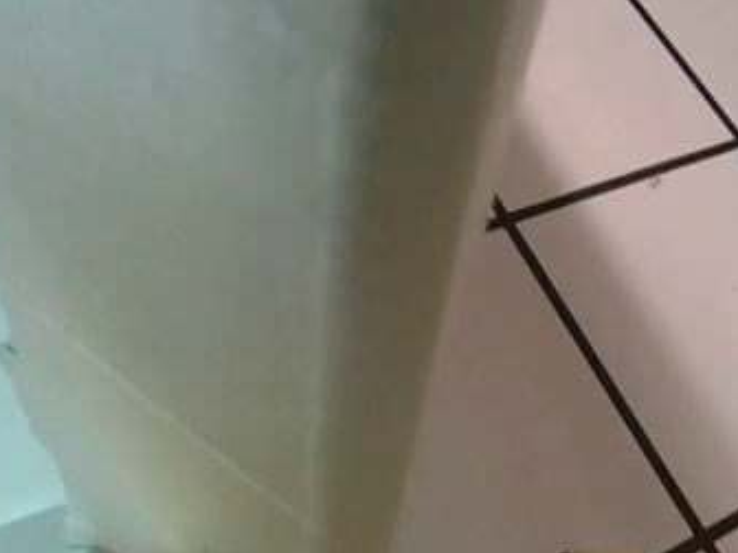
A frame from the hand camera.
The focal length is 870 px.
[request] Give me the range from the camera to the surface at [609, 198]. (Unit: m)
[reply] About 0.265 m.
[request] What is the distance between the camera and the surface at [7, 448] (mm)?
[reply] Roughly 185 mm from the viewpoint.
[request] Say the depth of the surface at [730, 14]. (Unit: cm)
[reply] Its depth is about 32.6 cm.
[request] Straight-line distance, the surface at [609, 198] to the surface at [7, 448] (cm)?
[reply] About 18.2 cm apart.
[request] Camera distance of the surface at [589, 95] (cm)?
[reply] Looks like 28.6 cm.
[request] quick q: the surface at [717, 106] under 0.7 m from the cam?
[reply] yes
